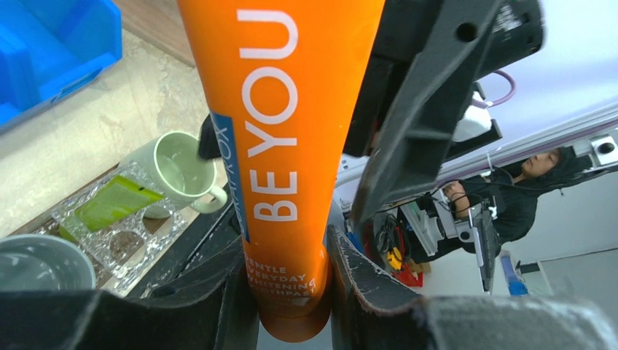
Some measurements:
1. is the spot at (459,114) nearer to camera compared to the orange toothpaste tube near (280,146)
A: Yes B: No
B
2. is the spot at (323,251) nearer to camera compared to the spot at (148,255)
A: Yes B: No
A
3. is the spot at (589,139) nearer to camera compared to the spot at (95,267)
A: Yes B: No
B
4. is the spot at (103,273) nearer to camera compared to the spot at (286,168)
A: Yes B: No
B
